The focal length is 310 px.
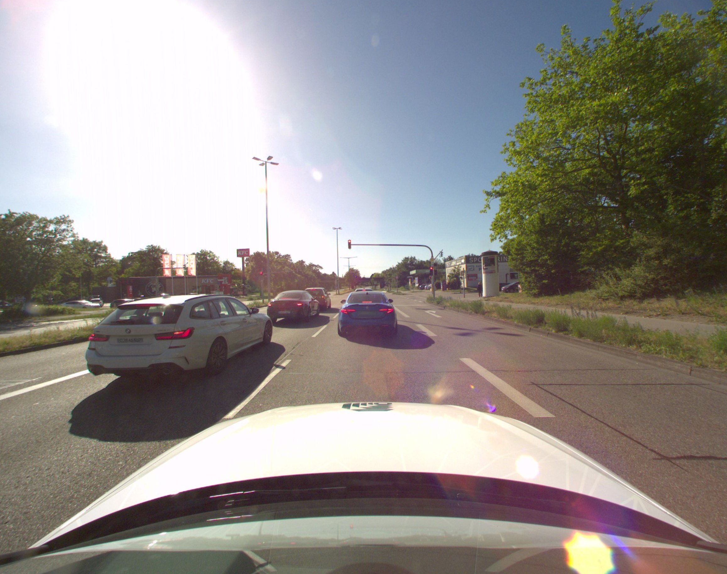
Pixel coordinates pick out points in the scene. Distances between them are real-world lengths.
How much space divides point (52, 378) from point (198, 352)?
9.99 ft

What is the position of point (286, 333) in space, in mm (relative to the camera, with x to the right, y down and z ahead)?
(-2649, 1576, 10519)

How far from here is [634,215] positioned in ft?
48.0

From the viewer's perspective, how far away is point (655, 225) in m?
12.8

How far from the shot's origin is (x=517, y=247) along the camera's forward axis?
20255 millimetres

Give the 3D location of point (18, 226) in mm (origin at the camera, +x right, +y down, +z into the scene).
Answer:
(-26347, -4548, 23284)

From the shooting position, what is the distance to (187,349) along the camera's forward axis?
4.79 meters

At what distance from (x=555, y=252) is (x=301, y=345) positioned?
15.8 m

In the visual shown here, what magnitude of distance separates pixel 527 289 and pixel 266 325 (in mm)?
18239

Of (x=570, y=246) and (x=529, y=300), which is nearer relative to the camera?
(x=570, y=246)

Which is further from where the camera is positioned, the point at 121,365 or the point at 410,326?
the point at 410,326

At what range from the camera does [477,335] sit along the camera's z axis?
9.46m

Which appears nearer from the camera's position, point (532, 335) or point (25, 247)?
point (532, 335)

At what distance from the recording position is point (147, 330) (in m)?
4.60

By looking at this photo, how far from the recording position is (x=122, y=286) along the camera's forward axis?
6710 centimetres

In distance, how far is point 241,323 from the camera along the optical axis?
265 inches

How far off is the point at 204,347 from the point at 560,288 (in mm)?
19482

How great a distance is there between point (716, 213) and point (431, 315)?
11.5 meters

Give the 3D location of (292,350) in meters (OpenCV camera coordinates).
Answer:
(-1.77, 1.55, 7.58)

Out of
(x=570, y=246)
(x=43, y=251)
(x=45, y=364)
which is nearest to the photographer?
(x=45, y=364)

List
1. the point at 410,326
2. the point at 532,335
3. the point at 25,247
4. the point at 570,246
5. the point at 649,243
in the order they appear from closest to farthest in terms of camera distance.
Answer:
the point at 532,335
the point at 410,326
the point at 649,243
the point at 570,246
the point at 25,247

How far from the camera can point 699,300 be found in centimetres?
1019

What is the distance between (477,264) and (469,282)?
390 cm
